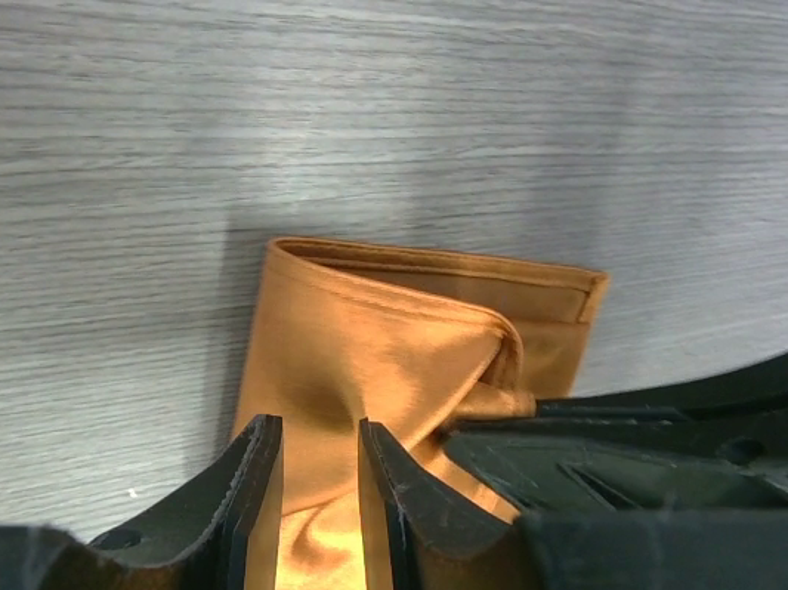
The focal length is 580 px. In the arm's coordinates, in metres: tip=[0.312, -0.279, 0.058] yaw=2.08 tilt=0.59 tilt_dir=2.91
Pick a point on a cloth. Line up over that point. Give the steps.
Cloth: pixel (407, 339)
Going straight down, the gripper lands at: (285, 389)
Error right in the image ≈ 0.035 m
Error up in the image ≈ 0.012 m
Image right, in the arm's axes = (cos(yaw), sin(yaw)) = (cos(2.08), sin(2.08)) = (-0.487, 0.873)
Image up, in the arm's axes = (-sin(yaw), cos(yaw)) = (-0.873, -0.487)
Move = error right × image right + error up × image up = 0.035 × (-0.487, 0.873) + 0.012 × (-0.873, -0.487) = (-0.028, 0.025) m
Goal = tip + move = (0.312, -0.279) + (-0.028, 0.025) = (0.284, -0.254) m
Distance to move = √((-0.028)² + 0.025²) = 0.038 m
Lined up already (within 0.02 m)? 0.038 ≥ 0.02, so no
